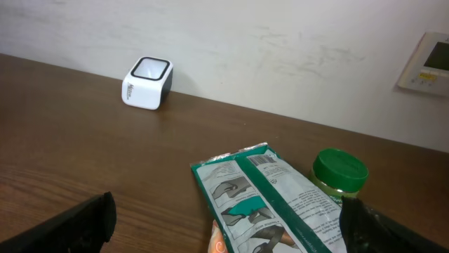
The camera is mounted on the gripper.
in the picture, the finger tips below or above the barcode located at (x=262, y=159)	Below.
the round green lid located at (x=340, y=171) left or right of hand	Right.
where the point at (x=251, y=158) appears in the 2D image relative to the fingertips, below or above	Above.
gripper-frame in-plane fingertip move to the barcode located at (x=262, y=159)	Right: 6.1 centimetres; down: 12.2 centimetres.
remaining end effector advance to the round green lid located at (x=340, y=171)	16.7 centimetres.
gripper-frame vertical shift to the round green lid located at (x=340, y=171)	Down: 10.1 centimetres.
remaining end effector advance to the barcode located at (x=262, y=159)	22.8 centimetres.
